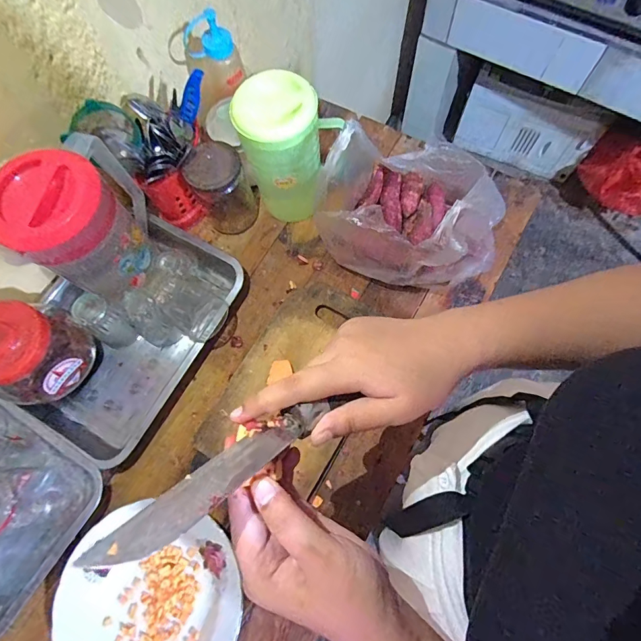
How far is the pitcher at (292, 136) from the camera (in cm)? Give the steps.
Edge pixels: (286, 69), (286, 222)
Actual size ≈ 21.9 cm
Size in pixels = 222 − 69 = 153 px
Focal length ≈ 400 px
Distance = focal length × actual size ÷ size in pixels = 400 × 21.9 ÷ 153 = 57.3 cm
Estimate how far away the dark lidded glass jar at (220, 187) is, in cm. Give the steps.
Edge pixels: (197, 145), (249, 228)
Actual size ≈ 15.1 cm
Size in pixels = √((249 − 197)² + (228 − 145)²) = 98 px
Distance = focal length × actual size ÷ size in pixels = 400 × 15.1 ÷ 98 = 61.6 cm
